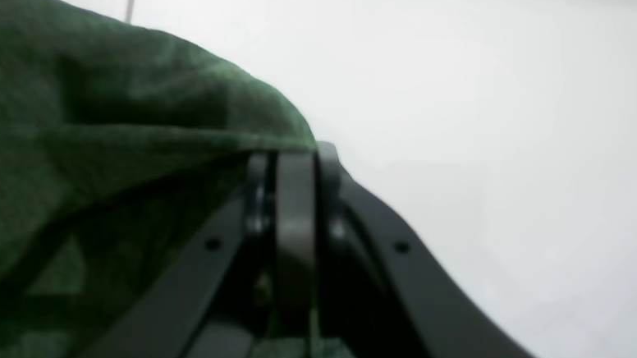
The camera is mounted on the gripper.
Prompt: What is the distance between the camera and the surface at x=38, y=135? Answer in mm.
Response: Maybe 114 millimeters.

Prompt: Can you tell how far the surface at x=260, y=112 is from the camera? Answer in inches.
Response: 4.9 inches or so.

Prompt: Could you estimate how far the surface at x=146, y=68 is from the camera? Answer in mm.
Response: 120 millimeters, roughly.

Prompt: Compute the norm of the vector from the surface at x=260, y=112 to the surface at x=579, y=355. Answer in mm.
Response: Close to 237 millimeters.

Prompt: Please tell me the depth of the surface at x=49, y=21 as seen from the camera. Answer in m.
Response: The surface at x=49, y=21 sits about 0.113 meters away.

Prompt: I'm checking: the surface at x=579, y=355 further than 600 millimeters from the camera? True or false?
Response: false

